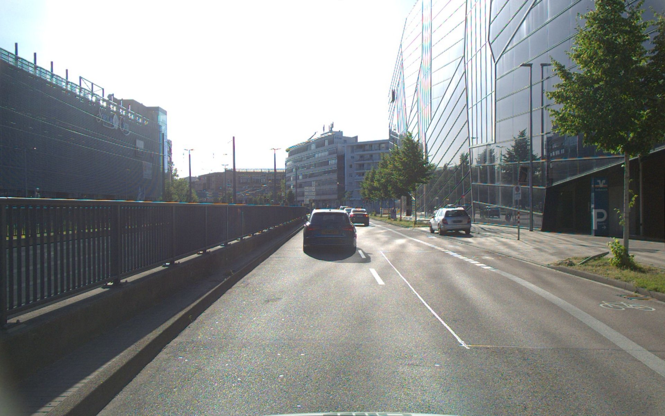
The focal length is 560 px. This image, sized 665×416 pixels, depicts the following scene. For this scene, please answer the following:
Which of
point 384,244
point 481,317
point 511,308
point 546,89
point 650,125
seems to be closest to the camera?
point 481,317

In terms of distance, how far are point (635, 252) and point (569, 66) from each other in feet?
19.1

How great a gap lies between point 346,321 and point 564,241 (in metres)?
16.0

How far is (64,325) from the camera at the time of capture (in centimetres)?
506

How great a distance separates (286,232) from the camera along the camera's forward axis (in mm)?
28020

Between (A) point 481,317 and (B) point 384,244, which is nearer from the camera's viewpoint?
(A) point 481,317

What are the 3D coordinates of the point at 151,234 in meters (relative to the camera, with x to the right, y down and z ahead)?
(-2.74, 0.42, 8.20)

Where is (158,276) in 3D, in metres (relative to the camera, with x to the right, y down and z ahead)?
(-2.52, 0.97, 7.86)

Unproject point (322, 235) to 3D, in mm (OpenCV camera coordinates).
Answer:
(-490, 961, 18096)

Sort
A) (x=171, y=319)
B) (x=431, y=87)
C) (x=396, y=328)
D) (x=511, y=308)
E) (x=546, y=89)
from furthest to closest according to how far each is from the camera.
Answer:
(x=431, y=87) > (x=546, y=89) > (x=511, y=308) > (x=396, y=328) > (x=171, y=319)

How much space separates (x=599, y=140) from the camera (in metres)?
12.7

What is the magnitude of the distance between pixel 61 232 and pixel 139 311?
1869 mm

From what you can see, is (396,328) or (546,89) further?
(546,89)

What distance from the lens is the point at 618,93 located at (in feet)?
40.1

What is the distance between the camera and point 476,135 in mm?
43100

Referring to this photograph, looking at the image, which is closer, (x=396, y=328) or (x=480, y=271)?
(x=396, y=328)

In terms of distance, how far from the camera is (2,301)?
4456 millimetres

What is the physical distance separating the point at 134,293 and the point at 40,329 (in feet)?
7.52

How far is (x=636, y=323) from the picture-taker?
296 inches

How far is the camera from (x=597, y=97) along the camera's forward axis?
1296 centimetres

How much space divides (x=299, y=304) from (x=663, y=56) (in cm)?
992

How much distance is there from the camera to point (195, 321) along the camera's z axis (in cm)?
726

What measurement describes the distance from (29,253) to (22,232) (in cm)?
21
